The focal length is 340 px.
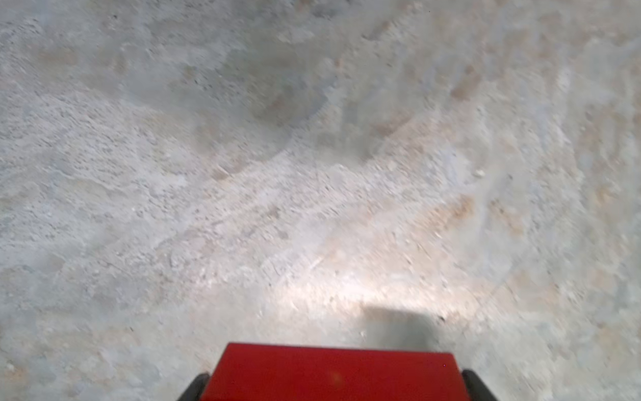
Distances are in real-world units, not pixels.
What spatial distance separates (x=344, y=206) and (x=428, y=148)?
5.4cm

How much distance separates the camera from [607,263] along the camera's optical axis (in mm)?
194

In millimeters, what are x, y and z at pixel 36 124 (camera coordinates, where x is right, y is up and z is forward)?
(-145, 37, 182)

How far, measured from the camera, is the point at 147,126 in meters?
0.181

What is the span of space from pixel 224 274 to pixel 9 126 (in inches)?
5.12

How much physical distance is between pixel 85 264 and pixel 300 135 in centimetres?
13.9

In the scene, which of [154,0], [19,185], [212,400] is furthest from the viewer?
[19,185]

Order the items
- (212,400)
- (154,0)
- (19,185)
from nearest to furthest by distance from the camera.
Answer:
(212,400) < (154,0) < (19,185)

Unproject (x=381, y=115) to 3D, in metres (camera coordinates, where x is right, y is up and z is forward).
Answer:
(0.032, 0.042, 0.176)

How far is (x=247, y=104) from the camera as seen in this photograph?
0.177 metres

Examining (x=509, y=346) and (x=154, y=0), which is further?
(x=509, y=346)

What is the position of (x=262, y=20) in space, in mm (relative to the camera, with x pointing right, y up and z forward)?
(-28, 82, 167)

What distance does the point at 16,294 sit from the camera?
20.6 centimetres

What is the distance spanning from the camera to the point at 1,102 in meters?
0.180

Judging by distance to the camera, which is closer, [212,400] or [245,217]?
[212,400]

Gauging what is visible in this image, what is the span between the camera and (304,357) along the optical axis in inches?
3.61

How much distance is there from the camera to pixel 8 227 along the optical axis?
19.6 centimetres

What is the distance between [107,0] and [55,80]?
46 mm

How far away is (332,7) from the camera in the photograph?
164 mm

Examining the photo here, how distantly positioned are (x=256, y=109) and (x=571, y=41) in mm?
163

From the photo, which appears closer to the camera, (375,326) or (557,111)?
(557,111)

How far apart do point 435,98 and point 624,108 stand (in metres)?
0.101

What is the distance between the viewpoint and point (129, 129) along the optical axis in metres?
0.181
